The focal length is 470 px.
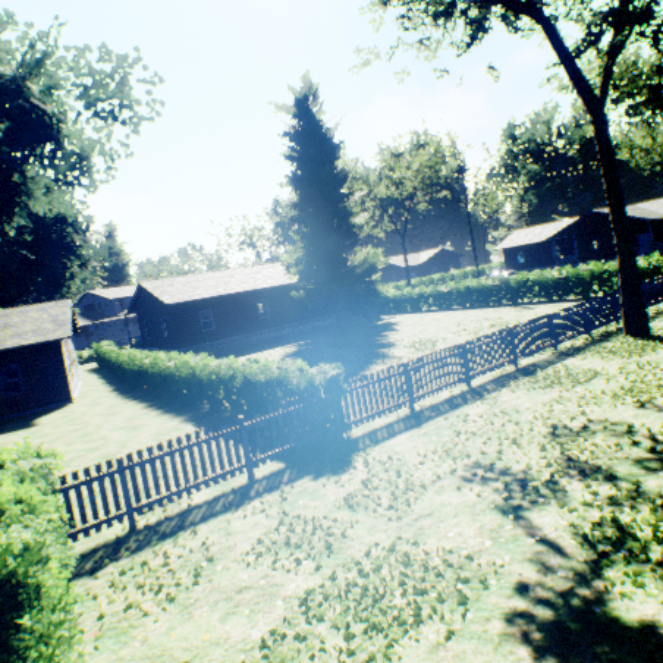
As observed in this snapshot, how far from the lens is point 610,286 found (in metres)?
29.8

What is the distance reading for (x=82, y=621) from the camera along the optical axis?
20.8 feet

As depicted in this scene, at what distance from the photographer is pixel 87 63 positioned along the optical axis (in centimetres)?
1815

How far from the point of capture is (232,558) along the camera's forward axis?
7308 mm

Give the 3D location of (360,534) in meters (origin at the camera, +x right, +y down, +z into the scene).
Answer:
(0.42, 3.09, 7.40)

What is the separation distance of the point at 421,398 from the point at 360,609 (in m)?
9.04

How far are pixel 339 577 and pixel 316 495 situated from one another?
102 inches

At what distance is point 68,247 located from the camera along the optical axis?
41.9m

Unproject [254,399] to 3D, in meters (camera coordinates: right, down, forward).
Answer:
(-2.48, 2.13, 14.91)

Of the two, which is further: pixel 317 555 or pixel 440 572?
pixel 317 555

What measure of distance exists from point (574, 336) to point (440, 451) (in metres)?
11.1

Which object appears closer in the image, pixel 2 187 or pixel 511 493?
pixel 511 493

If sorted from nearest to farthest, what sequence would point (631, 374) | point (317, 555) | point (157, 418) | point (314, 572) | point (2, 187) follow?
1. point (314, 572)
2. point (317, 555)
3. point (631, 374)
4. point (157, 418)
5. point (2, 187)

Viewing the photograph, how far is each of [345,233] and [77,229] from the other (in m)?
25.3

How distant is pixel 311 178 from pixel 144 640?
112ft

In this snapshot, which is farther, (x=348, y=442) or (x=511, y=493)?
(x=348, y=442)

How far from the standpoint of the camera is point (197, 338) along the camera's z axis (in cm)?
3536

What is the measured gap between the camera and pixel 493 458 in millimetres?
9207

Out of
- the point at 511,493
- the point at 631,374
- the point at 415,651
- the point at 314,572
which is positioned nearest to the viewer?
the point at 415,651

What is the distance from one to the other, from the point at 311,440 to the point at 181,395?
9.94 metres

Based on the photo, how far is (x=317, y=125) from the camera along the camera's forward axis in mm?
35910

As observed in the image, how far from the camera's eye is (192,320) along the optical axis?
3515cm

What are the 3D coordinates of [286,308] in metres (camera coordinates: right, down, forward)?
(-3.93, -2.04, 40.08)
